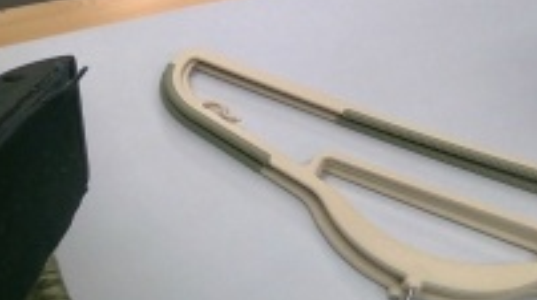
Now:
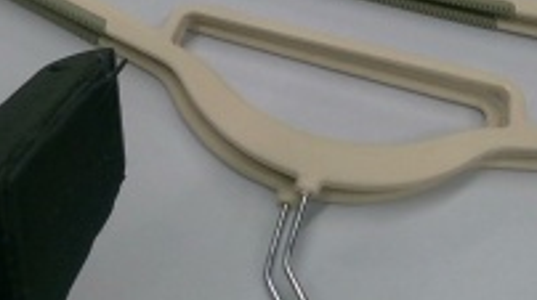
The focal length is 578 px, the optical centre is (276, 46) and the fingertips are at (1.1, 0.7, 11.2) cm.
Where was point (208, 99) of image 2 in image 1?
[340, 214]
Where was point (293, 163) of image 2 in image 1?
[403, 266]
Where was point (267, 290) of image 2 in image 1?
out of view
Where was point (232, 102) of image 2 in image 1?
[357, 221]
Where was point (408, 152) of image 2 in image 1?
[485, 272]
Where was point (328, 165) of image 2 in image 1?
[428, 271]
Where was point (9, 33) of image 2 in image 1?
[199, 158]
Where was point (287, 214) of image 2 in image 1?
out of view
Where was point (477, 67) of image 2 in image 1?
[536, 220]
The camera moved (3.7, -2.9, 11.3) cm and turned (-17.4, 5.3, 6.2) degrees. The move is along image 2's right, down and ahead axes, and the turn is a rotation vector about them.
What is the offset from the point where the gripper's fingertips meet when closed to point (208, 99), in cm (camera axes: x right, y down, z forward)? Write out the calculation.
Match in image 1: (340, 214)
Lens distortion: small
With the camera's turn undone = (340, 214) rotated by (17.4, -5.3, -6.2) degrees = (292, 29)
Disparity in x = 292 − 208 = 84 px
Pixels from centre = 292 − 276 = 16 px
Depth = (focal length × move right − pixels from centre × move ahead) / disparity = (578 × 3.7 − 16 × 11.3) / 84 = (2138.6 − 180.8) / 84 = 1957.8 / 84 = 23.3 cm
Right of the camera = (x − centre x) × depth / focal length = (208 − 276) × 23.3 / 578 = -2.7 cm
Down from the camera = (y − centre y) × depth / focal length = (99 − 46) × 23.3 / 578 = 2.1 cm
Offset = (right, down, depth) − fingertips = (-2.7, 2.1, 23.3) − (1.1, 0.7, 11.2) = (-3.8, 1.4, 12.1) cm
Would closing now pinch that exact spot? no
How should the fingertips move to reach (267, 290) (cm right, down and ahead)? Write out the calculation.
Match in image 1: out of view, so can't triangulate
Depth ≈ 19.1 cm
Right of the camera = (x − centre x) × depth / focal length = (267 − 276) × 19.1 / 578 = -0.3 cm
Down from the camera = (y − centre y) × depth / focal length = (290 − 46) × 19.1 / 578 = 8.1 cm
Offset = (right, down, depth) − fingertips = (-0.3, 8.1, 19.1) − (1.1, 0.7, 11.2) = (-1.4, 7.4, 7.9) cm
Would closing now pinch that exact spot? no
